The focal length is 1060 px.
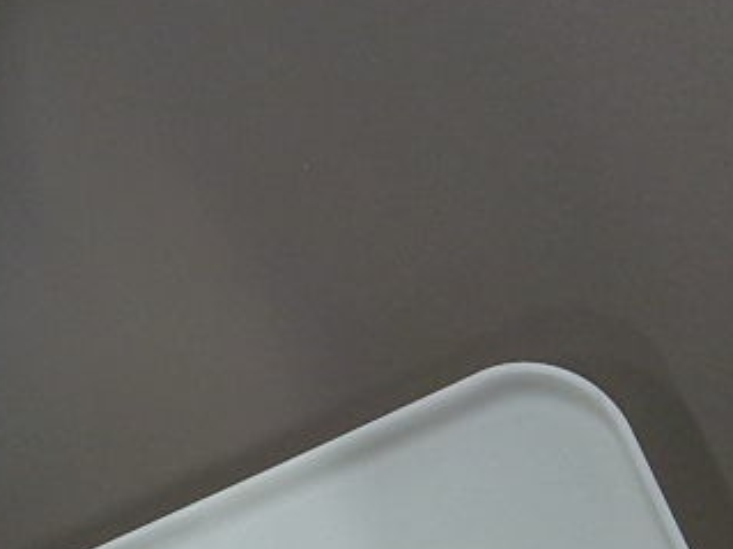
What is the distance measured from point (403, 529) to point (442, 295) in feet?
0.27

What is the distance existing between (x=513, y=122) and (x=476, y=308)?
0.06 m

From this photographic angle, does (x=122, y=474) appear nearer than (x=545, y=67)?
No

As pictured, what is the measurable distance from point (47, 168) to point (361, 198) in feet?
0.41

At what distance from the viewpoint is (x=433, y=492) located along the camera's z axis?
1.157 feet

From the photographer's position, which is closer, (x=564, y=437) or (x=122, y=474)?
(x=564, y=437)

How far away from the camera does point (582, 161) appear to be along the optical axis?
33.7 centimetres

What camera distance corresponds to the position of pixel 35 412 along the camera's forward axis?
1.332ft

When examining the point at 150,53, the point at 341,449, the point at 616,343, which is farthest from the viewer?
the point at 150,53

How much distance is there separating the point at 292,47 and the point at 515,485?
0.16 metres

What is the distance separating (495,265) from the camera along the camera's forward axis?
34.6cm

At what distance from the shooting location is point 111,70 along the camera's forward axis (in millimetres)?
388

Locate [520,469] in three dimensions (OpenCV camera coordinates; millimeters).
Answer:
(50, 63, 343)

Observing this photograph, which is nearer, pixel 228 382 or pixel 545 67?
pixel 545 67

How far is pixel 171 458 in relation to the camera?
1.271 ft

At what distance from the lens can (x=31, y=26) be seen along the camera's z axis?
398mm

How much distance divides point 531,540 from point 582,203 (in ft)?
0.36

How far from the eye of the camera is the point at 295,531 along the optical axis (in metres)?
0.37

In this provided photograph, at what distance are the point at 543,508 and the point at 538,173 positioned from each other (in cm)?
10.7

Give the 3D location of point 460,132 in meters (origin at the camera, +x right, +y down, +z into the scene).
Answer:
(0.030, -0.045, 0.348)

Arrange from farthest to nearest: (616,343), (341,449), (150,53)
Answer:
1. (150,53)
2. (341,449)
3. (616,343)

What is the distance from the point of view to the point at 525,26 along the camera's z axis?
13.42 inches

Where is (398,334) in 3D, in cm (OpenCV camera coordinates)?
(1.1, 2.0, 35.8)
